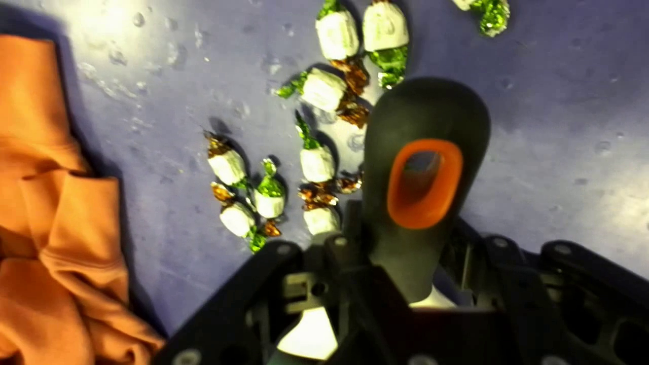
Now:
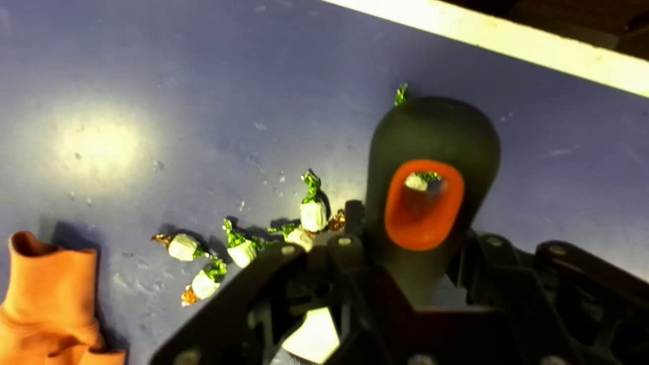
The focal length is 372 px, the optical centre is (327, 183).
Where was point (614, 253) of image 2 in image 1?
out of view
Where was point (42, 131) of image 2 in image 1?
out of view
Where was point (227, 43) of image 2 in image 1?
out of view
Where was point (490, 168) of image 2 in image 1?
on the gripper
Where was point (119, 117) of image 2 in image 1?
out of view
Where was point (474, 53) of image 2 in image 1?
out of view
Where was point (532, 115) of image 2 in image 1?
out of view
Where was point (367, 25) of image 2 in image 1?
out of view
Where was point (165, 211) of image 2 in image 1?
out of view
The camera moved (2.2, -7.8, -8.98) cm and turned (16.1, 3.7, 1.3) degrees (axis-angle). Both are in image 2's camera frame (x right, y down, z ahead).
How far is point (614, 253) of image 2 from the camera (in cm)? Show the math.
Match in image 1: out of view, so can't triangulate
Estimated depth ≈ 26.5 cm
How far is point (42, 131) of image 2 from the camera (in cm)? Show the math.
Match in image 1: out of view, so can't triangulate
Estimated depth ≈ 34.1 cm
